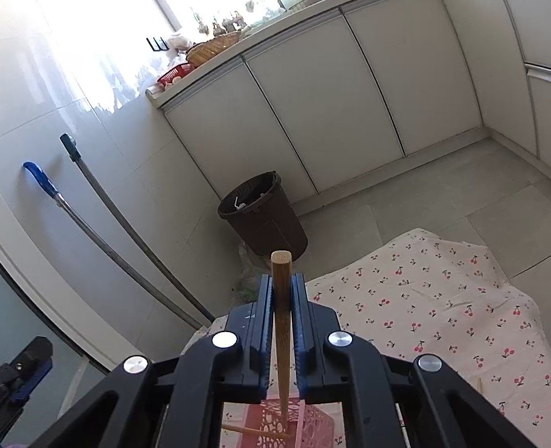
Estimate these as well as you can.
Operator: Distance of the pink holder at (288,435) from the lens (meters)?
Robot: Maybe 0.264 m.
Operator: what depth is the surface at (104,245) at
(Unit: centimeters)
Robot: 55.3 cm, roughly.
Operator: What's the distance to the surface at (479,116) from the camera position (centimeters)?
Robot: The camera is 92.9 cm from the surface at (479,116).
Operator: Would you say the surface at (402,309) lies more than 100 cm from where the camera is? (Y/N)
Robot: N
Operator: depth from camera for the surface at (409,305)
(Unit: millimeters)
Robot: Close to 389 mm.
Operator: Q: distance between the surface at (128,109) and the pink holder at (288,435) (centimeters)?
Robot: About 105.3 cm apart.
